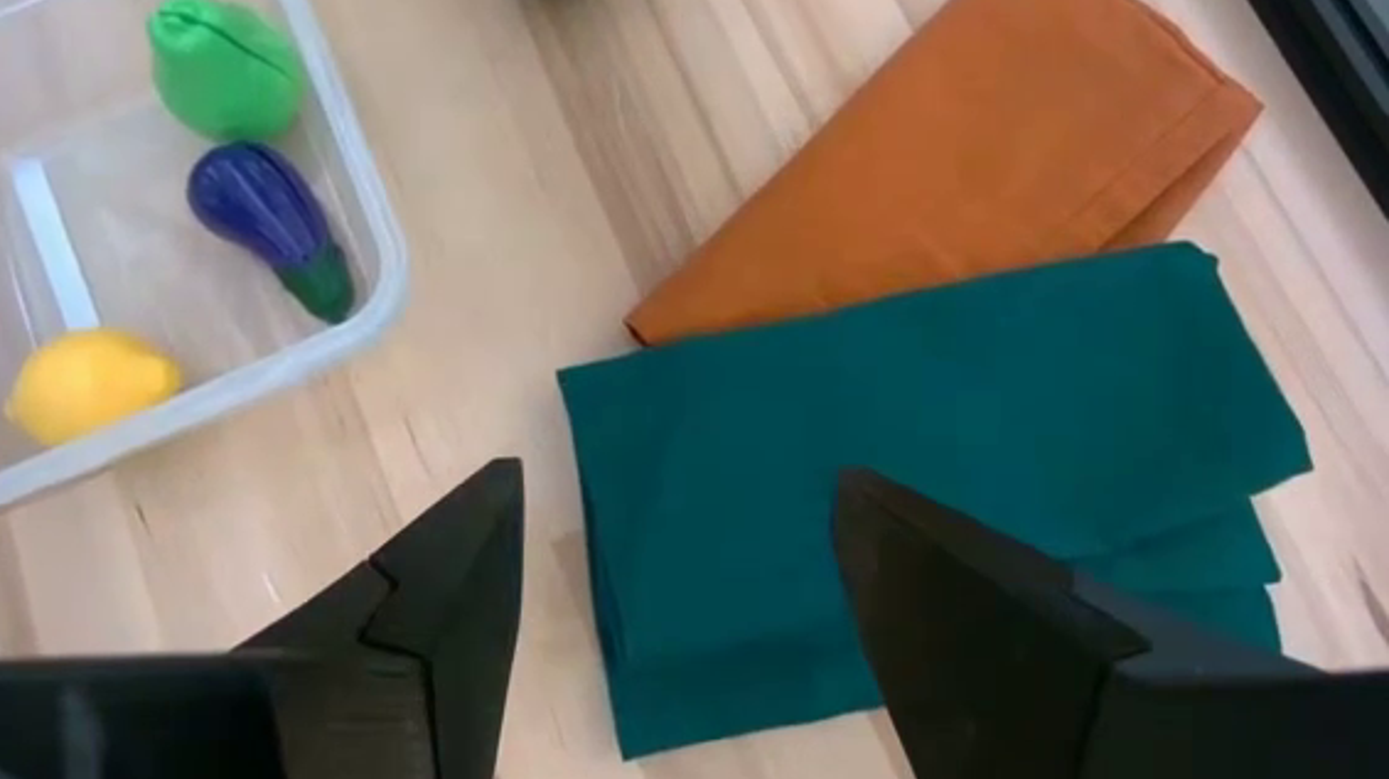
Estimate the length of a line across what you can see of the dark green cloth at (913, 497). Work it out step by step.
Real span ≈ 23.3 cm
Endpoints: (592, 555), (1299, 429)
Span in the image = √((1299 - 592)² + (555 - 429)²) = 718 px
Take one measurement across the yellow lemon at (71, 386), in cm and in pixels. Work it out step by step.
Real span ≈ 5.0 cm
Endpoints: (6, 415), (155, 350)
Span in the image = √((155 - 6)² + (415 - 350)²) = 163 px
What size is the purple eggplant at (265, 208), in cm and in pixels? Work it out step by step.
Real span ≈ 6.3 cm
Endpoints: (204, 158), (350, 278)
Span in the image = √((350 - 204)² + (278 - 158)²) = 189 px
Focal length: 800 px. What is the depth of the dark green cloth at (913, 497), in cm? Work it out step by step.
Distance from the camera = focal length · real span / span in the image = 800 · 23.3 / 718 = 26.0 cm
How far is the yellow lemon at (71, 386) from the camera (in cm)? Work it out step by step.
Distance from the camera = focal length · real span / span in the image = 800 · 5.0 / 163 = 24.5 cm
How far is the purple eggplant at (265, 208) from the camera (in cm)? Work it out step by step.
Distance from the camera = focal length · real span / span in the image = 800 · 6.3 / 189 = 26.7 cm
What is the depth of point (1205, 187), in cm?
30.7
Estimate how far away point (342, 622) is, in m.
0.063
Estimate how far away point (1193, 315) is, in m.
0.272
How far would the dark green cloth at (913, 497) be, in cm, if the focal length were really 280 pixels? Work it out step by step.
Distance from the camera = focal length · real span / span in the image = 280 · 23.3 / 718 = 9.1 cm
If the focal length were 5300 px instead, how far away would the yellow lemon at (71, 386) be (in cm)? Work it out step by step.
Distance from the camera = focal length · real span / span in the image = 5300 · 5.0 / 163 = 162.6 cm
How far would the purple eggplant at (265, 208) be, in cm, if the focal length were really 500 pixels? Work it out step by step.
Distance from the camera = focal length · real span / span in the image = 500 · 6.3 / 189 = 16.7 cm
